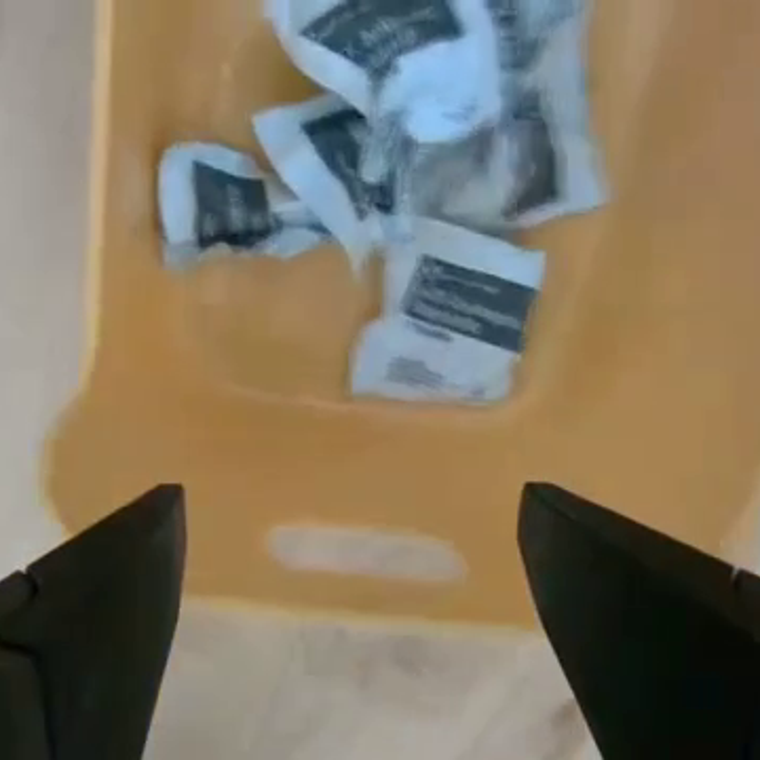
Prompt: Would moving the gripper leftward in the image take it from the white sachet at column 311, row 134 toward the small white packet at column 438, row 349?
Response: No

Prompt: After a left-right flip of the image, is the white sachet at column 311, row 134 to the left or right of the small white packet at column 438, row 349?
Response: Right

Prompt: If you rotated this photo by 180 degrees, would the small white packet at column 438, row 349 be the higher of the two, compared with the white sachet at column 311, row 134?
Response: Yes

